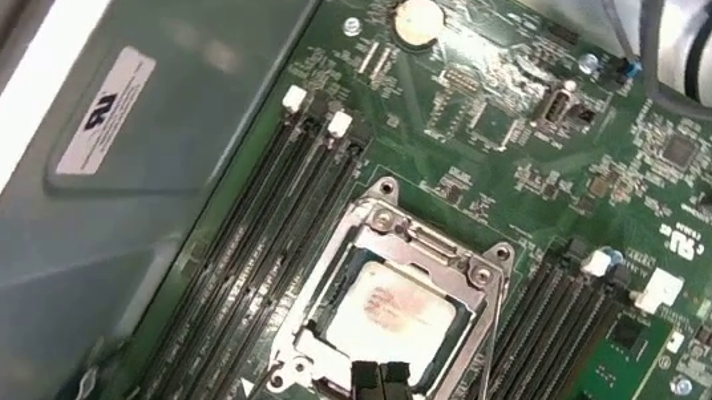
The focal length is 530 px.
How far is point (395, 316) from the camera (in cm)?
21.3
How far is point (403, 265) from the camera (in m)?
0.215
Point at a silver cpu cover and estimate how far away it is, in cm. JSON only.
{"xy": [393, 290], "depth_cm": 21.3}
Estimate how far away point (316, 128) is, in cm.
21.2
